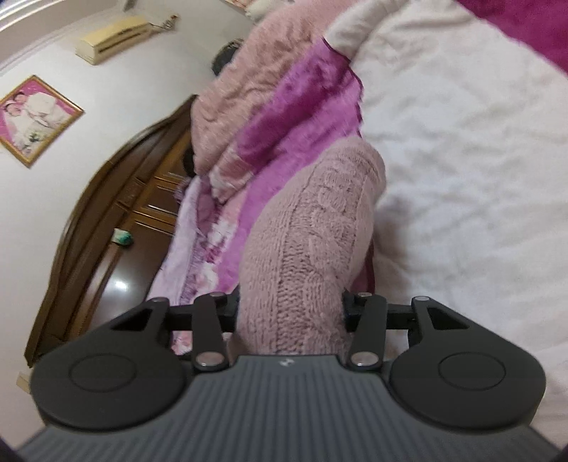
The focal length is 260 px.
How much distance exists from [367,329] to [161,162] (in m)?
1.677

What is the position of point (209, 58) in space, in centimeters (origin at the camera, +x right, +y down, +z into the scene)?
(-82.6, -167.3, 233.4)

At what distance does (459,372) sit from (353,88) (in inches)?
22.22

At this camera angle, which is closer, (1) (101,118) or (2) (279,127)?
(2) (279,127)

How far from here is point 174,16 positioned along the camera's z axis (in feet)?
6.690

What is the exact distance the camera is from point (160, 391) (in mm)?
41

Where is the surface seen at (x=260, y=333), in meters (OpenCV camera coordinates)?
(-0.011, 0.045, 0.096)

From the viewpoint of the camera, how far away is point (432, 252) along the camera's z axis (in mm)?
185

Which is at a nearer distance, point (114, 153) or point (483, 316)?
point (483, 316)

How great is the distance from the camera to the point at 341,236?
0.130m

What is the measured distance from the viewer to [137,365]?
0.048 m

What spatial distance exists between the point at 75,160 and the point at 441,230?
1.714 m

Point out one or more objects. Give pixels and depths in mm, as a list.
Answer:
- air conditioner (113, 37): 1432 mm
- white blanket (461, 160): 202 mm
- dark wooden headboard (117, 213): 1196 mm

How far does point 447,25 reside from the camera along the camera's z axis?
0.960 ft

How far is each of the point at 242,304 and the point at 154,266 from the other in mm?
1159

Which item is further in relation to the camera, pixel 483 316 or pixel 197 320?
pixel 483 316

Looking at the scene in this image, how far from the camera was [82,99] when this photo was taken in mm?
1286

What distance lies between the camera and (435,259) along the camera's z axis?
179 mm
